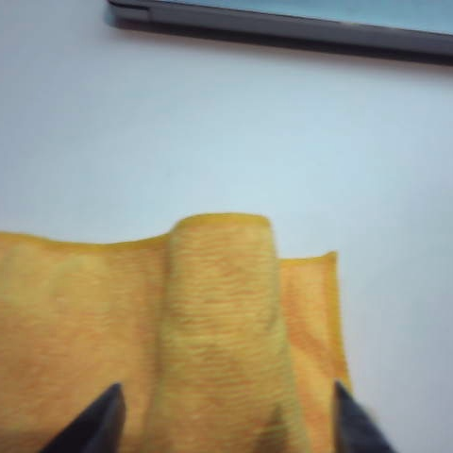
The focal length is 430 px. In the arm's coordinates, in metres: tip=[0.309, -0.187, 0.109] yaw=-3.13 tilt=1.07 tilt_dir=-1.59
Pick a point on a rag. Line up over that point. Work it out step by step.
Rag: pixel (101, 330)
Spot straight below the gripper: (227, 426)
Offset right in the picture ~ -0.050 m
Offset up in the picture ~ 0.035 m
Picture right, in the arm's axes = (cos(yaw), sin(yaw)) = (cos(-3.13), sin(-3.13)) = (-1.000, -0.012)
Picture up, in the arm's axes = (-sin(yaw), cos(yaw)) = (0.012, -1.000)
Move = offset right * picture right + offset up * picture up = -0.050 * (-1.000, -0.012) + 0.035 * (0.012, -1.000) = (0.050, -0.034) m
Goal = tip + move = (0.309, -0.187) + (0.050, -0.034) = (0.359, -0.221) m
Distance to move = sqrt(0.050**2 + (-0.034)**2) = 0.060 m
Lined up before the move (within 0.02 m)? 0.060 >= 0.02, so no
